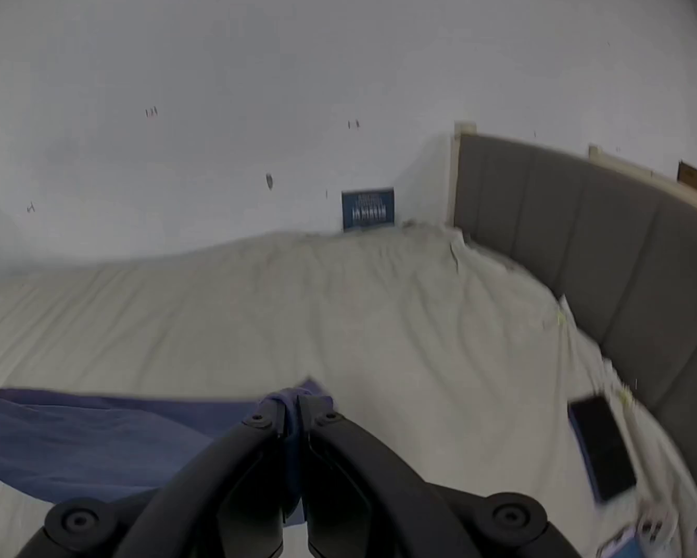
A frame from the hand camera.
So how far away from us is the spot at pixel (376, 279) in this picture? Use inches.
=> 25.5 inches
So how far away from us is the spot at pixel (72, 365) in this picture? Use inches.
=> 14.8 inches
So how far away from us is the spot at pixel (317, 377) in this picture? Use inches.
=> 16.3 inches
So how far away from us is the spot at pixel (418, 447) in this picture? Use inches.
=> 12.5 inches
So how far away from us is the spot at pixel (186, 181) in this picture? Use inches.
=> 31.4 inches
